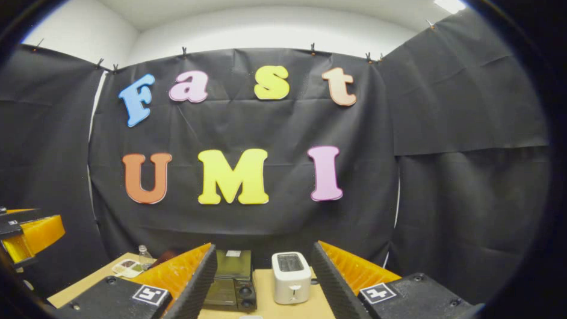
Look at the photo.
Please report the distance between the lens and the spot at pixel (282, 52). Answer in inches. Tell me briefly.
The range from the camera to the spot at pixel (282, 52) is 42.3 in.
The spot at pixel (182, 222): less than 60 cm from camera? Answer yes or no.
No.
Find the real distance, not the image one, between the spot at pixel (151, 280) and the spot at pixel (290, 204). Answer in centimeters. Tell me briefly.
Straight-line distance, the spot at pixel (151, 280) to the spot at pixel (290, 204): 87.7 cm.
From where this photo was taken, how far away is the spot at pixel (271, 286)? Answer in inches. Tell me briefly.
Seen from the camera, the spot at pixel (271, 286) lies at a depth of 24.8 in.
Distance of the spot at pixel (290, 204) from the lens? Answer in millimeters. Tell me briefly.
The spot at pixel (290, 204) sits 920 mm from the camera.
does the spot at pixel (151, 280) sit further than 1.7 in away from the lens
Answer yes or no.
Yes.
